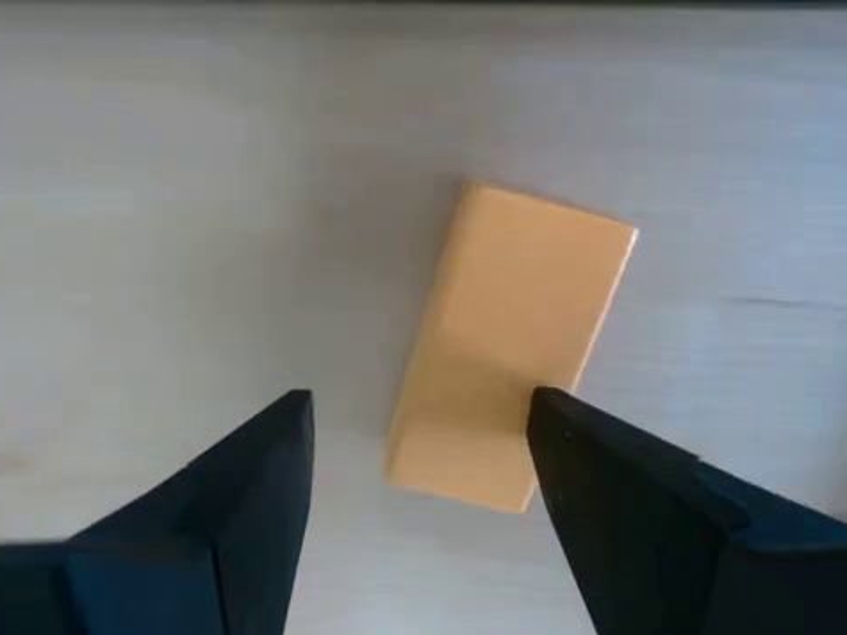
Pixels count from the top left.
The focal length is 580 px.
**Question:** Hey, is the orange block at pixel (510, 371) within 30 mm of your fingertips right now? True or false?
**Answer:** True.

